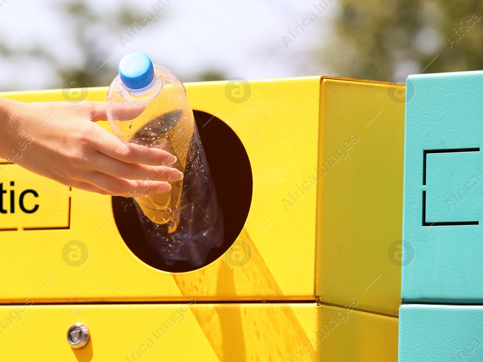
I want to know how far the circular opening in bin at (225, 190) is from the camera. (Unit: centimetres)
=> Approximately 91.0 cm
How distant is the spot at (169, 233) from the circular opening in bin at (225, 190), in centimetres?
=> Approximately 6.9 cm
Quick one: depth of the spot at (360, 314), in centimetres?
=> Approximately 81.9 cm
